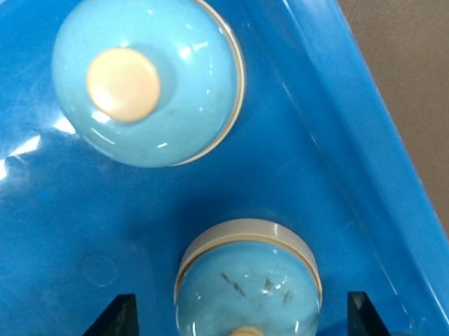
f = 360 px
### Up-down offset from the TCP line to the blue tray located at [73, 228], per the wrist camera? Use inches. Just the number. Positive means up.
1.4

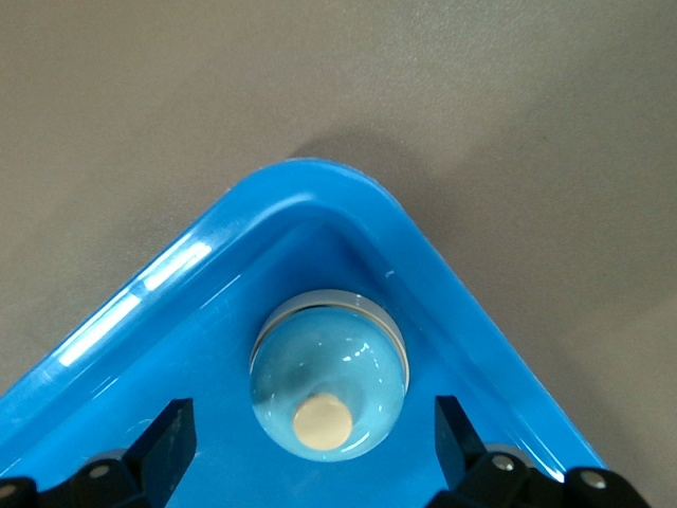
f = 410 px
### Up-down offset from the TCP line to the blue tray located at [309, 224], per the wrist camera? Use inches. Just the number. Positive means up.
2.8

